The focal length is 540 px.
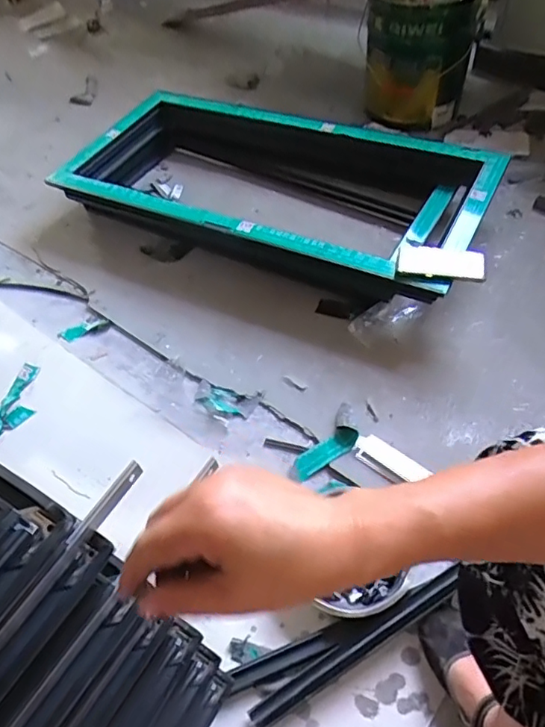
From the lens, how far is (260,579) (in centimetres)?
27.2

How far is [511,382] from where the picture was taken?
1013 mm

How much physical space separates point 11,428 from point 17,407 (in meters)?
0.049

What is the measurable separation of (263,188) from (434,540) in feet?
4.254

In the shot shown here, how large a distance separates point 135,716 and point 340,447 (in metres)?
0.519

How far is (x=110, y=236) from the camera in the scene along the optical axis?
4.412 ft

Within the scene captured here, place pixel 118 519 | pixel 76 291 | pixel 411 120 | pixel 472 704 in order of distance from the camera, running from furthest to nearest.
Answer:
pixel 411 120, pixel 76 291, pixel 118 519, pixel 472 704

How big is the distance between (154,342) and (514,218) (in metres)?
0.880

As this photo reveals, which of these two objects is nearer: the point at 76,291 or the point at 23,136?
the point at 76,291

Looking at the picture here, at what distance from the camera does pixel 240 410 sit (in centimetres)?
102.6

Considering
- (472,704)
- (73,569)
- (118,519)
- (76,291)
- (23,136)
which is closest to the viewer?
(73,569)

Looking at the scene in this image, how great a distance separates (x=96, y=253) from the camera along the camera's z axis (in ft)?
4.383

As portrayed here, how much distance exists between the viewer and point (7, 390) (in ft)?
3.591

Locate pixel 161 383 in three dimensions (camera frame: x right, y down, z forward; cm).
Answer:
(-22.3, 4.0, 108.4)

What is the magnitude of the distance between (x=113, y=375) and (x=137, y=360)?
0.059 m

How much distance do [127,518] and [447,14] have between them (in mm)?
1259

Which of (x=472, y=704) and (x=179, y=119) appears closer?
(x=472, y=704)

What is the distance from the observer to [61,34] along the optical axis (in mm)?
2337

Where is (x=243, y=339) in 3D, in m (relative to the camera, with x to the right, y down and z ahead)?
(-0.061, -0.050, 1.122)

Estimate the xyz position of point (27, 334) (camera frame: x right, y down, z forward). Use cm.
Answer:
(-54.3, -6.5, 119.5)

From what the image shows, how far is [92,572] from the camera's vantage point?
0.389 metres

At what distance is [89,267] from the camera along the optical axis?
4.327 feet

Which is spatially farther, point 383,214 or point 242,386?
point 383,214
